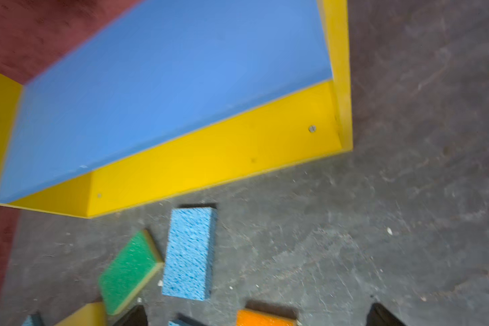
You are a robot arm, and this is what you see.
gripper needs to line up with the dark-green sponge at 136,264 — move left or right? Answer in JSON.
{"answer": "left"}

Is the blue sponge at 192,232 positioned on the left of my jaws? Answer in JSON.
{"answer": true}

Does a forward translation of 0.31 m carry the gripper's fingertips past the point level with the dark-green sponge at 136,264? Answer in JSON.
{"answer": true}

